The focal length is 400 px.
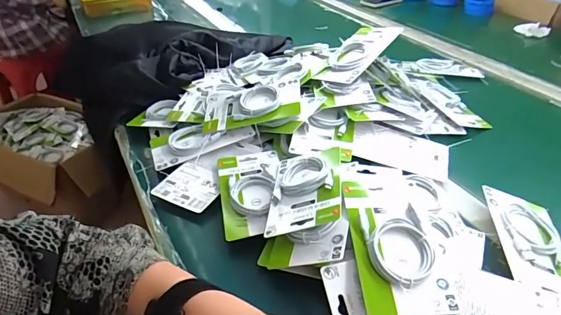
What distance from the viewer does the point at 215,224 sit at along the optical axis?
0.582 m

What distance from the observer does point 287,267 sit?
1.584 feet

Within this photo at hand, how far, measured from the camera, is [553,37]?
45.72 inches

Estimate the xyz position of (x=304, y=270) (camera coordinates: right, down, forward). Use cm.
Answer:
(2.9, 13.7, 49.1)

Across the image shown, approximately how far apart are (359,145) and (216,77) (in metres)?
0.425

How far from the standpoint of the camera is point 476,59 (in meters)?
1.037

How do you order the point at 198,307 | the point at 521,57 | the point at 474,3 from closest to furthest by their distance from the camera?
1. the point at 198,307
2. the point at 521,57
3. the point at 474,3

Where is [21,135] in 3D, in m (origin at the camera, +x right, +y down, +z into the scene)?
(-1.040, -0.088, 1.620)

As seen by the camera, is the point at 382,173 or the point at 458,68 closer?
the point at 382,173

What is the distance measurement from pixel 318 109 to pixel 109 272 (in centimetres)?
45.8

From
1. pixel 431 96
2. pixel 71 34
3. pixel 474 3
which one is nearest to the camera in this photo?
pixel 431 96

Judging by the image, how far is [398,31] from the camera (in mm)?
758

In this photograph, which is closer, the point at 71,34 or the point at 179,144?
the point at 179,144

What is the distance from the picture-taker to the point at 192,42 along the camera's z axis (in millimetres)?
965

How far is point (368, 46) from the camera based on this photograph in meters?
0.772

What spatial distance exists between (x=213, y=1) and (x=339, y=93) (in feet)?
5.233

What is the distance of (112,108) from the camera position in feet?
2.810

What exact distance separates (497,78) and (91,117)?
0.950 metres

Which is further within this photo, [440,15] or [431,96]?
[440,15]

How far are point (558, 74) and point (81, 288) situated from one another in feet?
4.412

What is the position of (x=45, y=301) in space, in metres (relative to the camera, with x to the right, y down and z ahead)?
(-0.179, 0.109, 0.307)

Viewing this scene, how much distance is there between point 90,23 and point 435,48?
1212 mm

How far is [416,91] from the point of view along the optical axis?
0.786 meters
